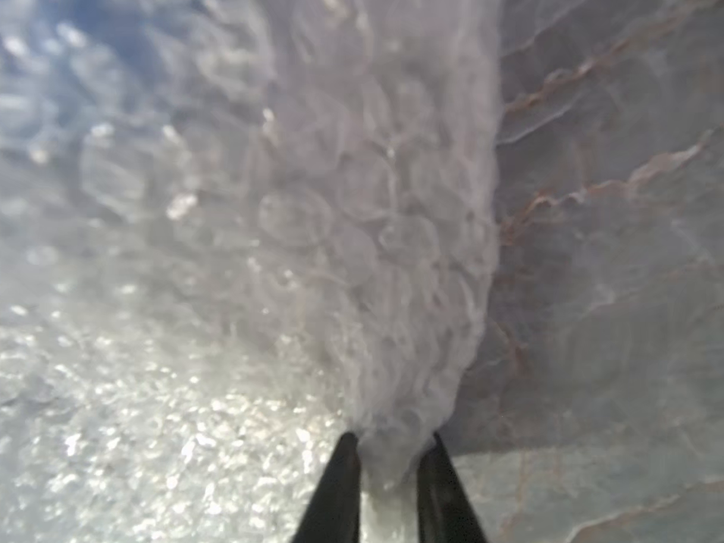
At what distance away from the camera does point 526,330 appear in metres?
0.087

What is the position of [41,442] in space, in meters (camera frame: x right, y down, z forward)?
(-0.087, 0.042, 0.119)

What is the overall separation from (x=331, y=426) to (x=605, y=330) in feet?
0.218

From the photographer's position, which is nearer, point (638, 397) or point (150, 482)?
point (638, 397)

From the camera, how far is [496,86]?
0.222 feet

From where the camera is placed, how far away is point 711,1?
5.8 centimetres

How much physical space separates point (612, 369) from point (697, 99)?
53mm

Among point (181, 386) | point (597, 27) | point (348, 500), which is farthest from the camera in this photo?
point (181, 386)

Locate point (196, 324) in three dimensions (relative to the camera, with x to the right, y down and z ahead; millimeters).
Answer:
(-38, 11, 96)

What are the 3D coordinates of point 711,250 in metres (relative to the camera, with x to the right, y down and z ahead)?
(0.068, -0.004, 0.074)

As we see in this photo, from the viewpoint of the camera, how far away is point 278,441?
0.107m

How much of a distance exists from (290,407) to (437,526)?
0.142 feet

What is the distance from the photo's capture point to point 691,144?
0.067 metres

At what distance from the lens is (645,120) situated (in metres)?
0.066

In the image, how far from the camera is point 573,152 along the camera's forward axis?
0.070m

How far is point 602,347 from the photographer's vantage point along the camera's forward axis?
0.085 meters

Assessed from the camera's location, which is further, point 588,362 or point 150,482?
point 150,482

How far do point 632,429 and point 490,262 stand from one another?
0.052 metres

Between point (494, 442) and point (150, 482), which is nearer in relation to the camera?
point (494, 442)

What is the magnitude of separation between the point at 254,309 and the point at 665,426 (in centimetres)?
9.7

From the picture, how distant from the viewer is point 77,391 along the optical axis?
0.356 ft

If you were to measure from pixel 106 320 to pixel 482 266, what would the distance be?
8.6 centimetres

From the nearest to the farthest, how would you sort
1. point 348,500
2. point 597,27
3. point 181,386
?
point 597,27 < point 348,500 < point 181,386
